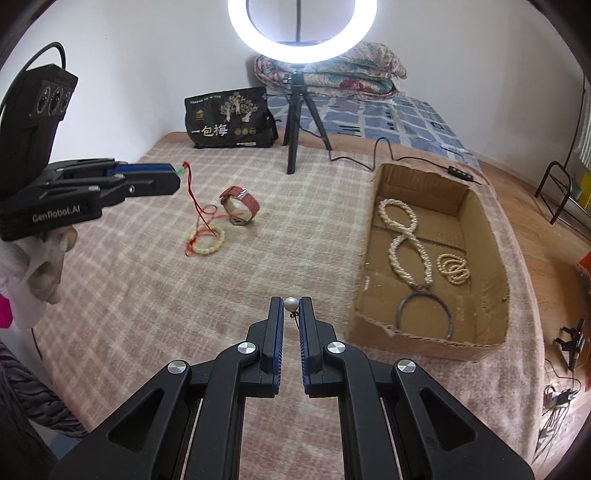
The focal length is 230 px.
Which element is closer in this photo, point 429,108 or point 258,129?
point 258,129

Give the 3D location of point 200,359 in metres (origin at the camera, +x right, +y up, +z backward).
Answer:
(-0.092, -0.115, -0.195)

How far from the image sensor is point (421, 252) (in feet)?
0.837

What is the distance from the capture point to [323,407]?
161 mm

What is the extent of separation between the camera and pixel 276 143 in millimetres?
507

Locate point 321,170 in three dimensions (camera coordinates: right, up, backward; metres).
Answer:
(0.058, 0.139, -0.408)

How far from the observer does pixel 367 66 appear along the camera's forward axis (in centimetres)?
74.5

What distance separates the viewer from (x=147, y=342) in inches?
8.04

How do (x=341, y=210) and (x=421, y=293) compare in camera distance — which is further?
(x=341, y=210)

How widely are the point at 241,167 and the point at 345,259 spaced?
292mm

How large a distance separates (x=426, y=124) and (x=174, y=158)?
0.922m

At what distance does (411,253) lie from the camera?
260 millimetres

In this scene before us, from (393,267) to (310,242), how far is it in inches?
4.29

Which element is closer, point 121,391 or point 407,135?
point 121,391

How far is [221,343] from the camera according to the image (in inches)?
8.15

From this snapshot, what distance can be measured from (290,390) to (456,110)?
174.4 centimetres

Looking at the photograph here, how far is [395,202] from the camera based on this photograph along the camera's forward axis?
12.41 inches
